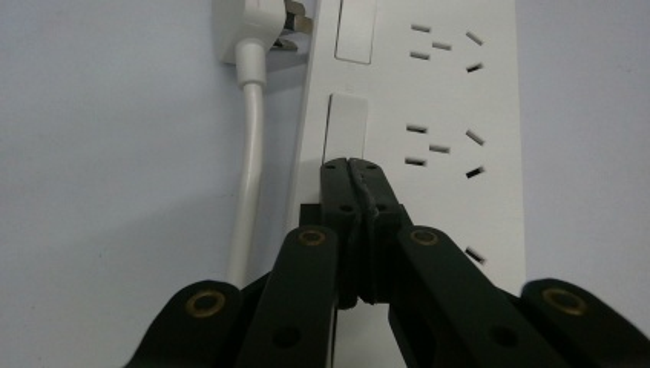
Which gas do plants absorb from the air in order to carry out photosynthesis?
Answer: Plants absorb carbon dioxide from the air for photosynthesis.
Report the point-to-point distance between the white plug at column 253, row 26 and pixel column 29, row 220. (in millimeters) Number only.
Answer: 108
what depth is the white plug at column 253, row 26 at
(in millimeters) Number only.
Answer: 119
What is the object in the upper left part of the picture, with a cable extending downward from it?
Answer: It is a white electrical plug with metal prongs.
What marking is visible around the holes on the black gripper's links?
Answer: Brass-coloured rings
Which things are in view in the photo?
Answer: A power strip, a plug with a cable, a black gripper and a plain pale surface
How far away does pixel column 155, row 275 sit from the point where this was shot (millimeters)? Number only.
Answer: 123
